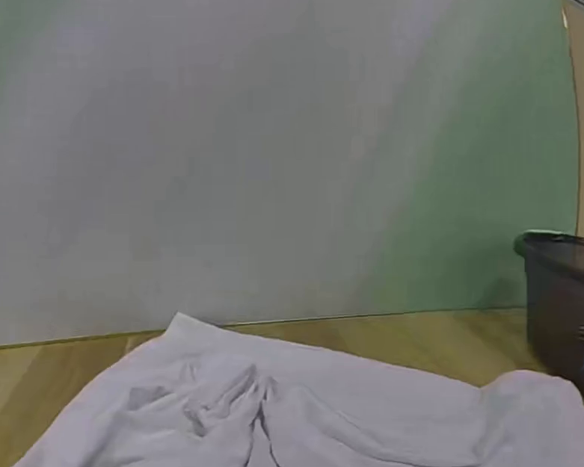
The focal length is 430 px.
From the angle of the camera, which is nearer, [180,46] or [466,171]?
[180,46]

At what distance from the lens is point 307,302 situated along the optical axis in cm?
66.5

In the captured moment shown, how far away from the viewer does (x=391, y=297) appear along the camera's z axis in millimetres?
700

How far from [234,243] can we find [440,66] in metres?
0.452

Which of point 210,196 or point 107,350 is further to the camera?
point 210,196

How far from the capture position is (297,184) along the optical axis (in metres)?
0.639

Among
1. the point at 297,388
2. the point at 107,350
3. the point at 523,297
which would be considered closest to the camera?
the point at 297,388

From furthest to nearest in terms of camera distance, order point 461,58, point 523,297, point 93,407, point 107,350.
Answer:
point 523,297 → point 461,58 → point 107,350 → point 93,407

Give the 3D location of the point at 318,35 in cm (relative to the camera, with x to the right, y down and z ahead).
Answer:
(5.6, -29.9, 62.4)

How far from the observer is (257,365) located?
0.487m

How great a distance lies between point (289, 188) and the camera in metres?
0.636

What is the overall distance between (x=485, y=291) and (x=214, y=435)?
0.591 metres

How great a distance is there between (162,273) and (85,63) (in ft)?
1.077

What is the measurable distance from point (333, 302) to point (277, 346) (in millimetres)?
163

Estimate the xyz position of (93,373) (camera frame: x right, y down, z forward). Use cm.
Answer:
(-24.7, 17.2, 47.2)

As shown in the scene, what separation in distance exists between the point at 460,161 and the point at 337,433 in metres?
0.515

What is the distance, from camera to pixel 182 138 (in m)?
0.589

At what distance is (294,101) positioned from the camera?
625mm

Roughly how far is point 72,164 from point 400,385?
50.8 cm

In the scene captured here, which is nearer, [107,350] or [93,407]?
[93,407]

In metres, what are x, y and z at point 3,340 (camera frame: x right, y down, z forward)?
(-0.445, 0.148, 0.541)

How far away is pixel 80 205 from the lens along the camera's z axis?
0.559m

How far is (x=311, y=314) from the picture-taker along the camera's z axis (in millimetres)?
669
